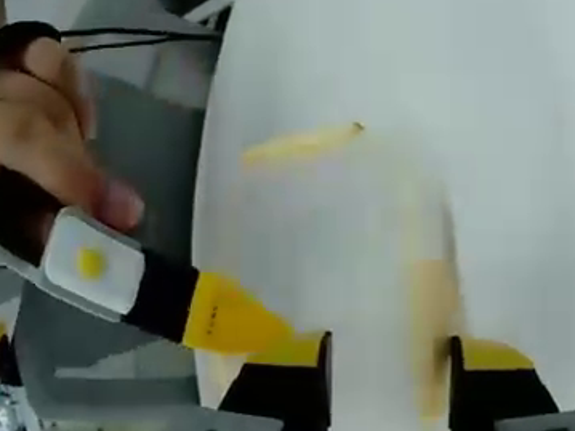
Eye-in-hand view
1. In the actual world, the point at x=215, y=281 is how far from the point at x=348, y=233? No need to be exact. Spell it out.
twelve centimetres
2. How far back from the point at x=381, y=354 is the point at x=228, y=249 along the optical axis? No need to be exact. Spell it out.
nine centimetres
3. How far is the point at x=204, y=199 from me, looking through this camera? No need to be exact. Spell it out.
thirty-one centimetres
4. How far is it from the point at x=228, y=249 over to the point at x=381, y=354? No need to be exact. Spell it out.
fifteen centimetres
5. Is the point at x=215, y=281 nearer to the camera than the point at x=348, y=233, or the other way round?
the point at x=215, y=281
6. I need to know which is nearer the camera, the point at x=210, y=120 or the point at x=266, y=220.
the point at x=266, y=220
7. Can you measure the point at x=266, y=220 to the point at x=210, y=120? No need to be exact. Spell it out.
thirteen centimetres
